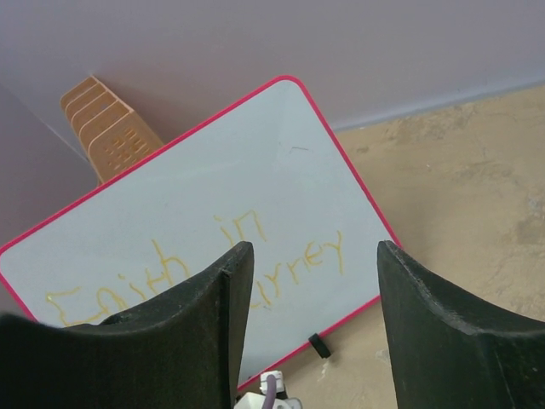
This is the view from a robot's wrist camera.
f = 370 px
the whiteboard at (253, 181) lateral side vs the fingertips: left
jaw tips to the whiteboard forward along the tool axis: 22.4 cm
